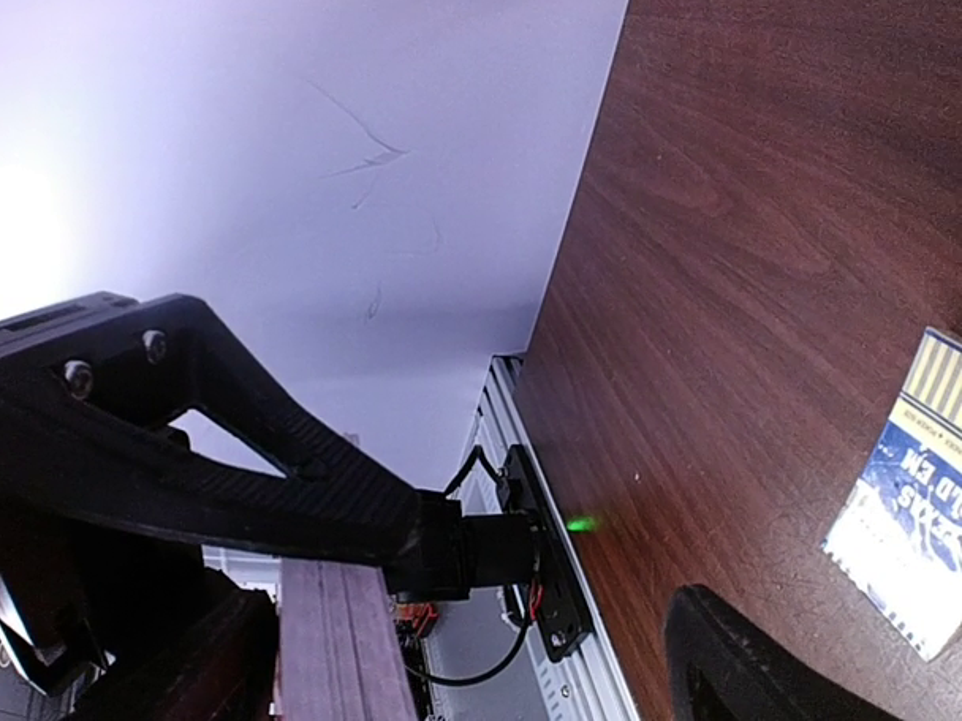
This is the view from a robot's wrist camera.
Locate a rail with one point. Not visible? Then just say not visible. column 597, row 694
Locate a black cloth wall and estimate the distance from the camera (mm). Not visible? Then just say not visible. not visible
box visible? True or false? True
